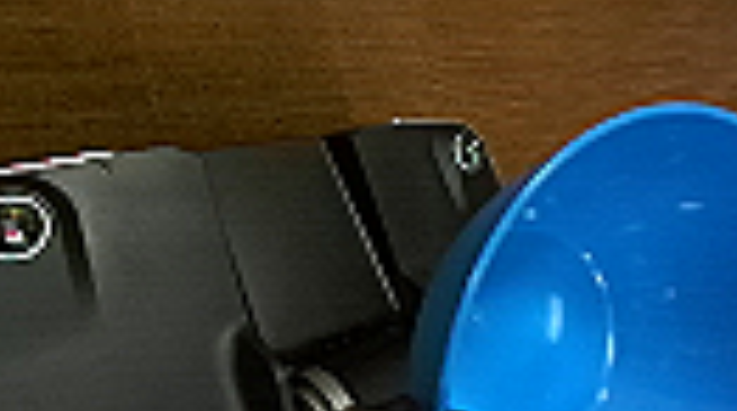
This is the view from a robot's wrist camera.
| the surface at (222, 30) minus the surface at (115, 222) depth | 42 cm |
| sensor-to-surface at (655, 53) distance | 160 cm |
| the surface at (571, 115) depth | 133 cm |
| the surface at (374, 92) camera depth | 101 cm |
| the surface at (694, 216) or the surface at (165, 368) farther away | The surface at (165, 368) |
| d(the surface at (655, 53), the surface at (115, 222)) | 166 cm |
